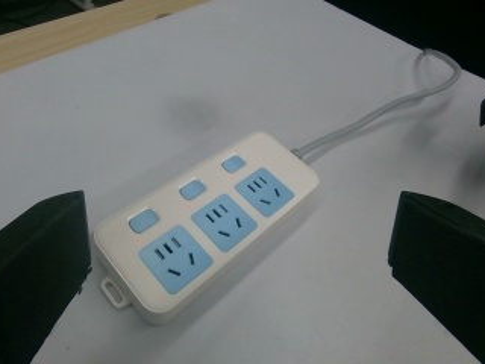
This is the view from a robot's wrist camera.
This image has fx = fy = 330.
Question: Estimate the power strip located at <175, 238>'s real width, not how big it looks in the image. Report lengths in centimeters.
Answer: 7 centimetres

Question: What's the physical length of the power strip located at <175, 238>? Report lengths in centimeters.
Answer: 18 centimetres

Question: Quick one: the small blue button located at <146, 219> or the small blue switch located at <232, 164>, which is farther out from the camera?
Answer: the small blue switch

